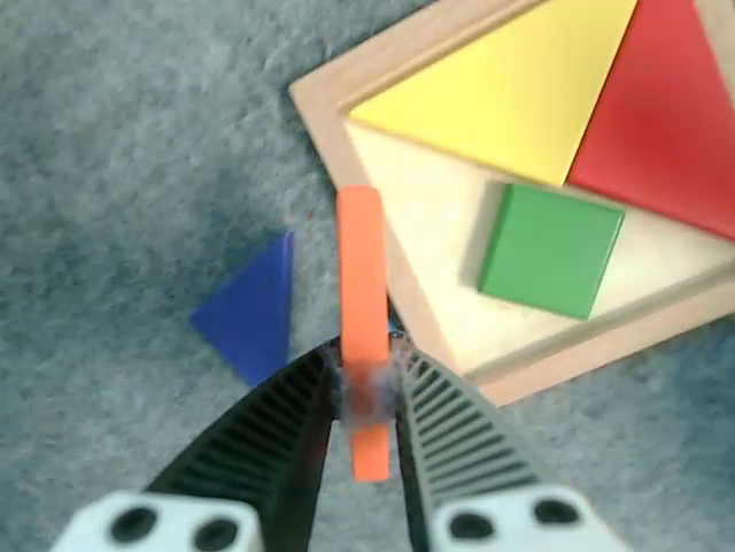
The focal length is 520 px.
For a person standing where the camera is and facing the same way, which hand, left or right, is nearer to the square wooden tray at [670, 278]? right
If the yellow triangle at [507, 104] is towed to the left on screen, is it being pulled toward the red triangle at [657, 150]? no
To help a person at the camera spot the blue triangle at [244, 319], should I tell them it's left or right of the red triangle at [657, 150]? left
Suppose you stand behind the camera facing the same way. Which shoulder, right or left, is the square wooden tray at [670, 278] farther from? left
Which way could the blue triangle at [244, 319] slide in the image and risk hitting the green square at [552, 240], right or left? right
